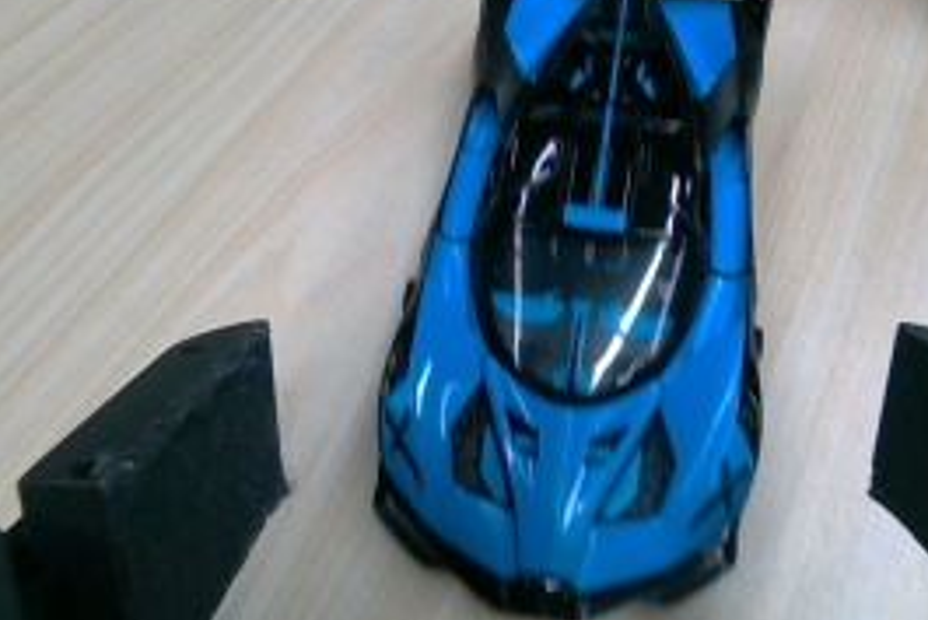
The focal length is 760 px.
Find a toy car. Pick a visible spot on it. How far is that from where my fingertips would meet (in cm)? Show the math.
Where the fingertips would meet: pixel (576, 362), depth ≈ 11.4 cm
Toy car: pixel (569, 411), depth ≈ 13.3 cm
Forward = object depth - fingertip depth = 13.3 - 11.4 = 1.9 cm
Right of the fingertips ≈ 0.0 cm
Down from the fingertips ≈ 1.0 cm
Straight-line distance = sqrt(forward^2 + right^2 + down^2) = sqrt(1.9^2 + 0.0^2 + 1.0^2) = 2.1 cm
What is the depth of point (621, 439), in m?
0.131
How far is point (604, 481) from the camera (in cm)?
12.8
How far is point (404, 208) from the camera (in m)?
0.183
